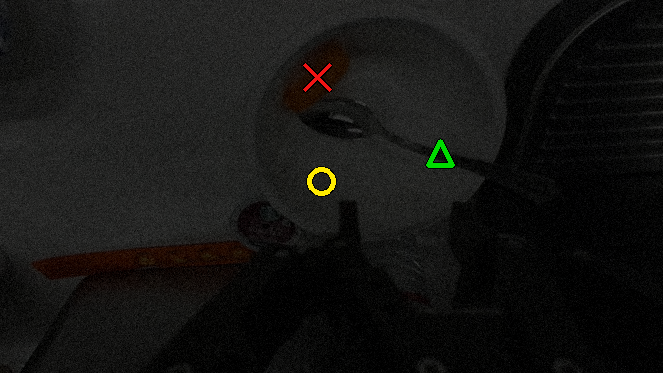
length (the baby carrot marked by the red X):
0.051 m
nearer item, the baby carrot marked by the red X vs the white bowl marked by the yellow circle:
the baby carrot
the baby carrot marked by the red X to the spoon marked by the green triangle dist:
0.098 m
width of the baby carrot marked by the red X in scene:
0.018 m
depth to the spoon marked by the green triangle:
0.262 m
